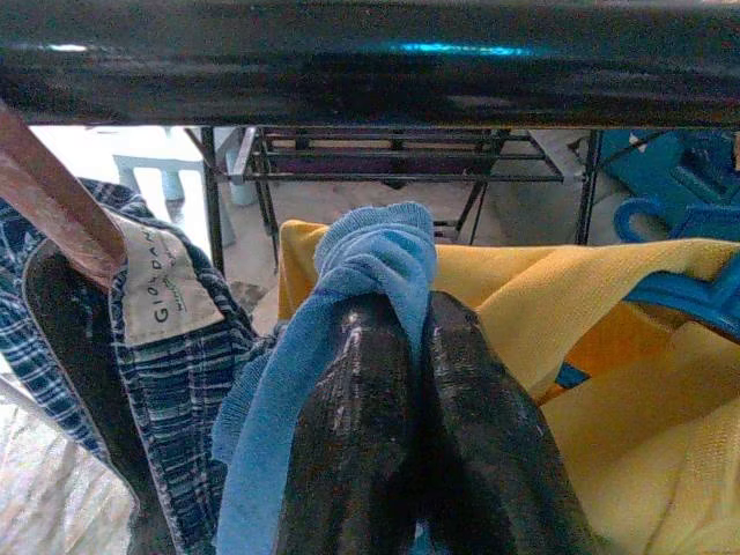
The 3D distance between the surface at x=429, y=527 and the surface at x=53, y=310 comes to 14.5 centimeters.
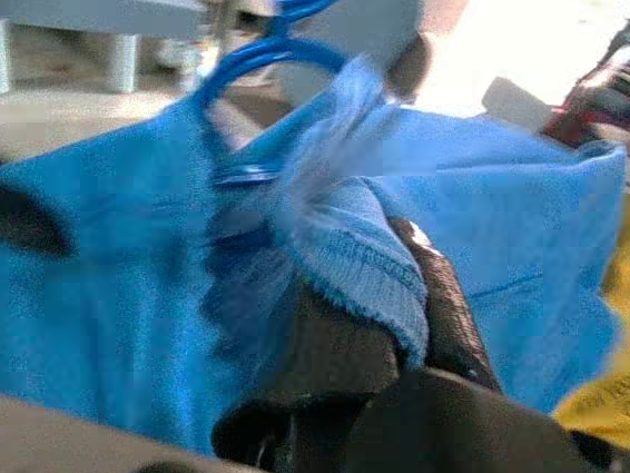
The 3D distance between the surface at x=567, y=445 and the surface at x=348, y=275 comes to 3.7 centimeters.
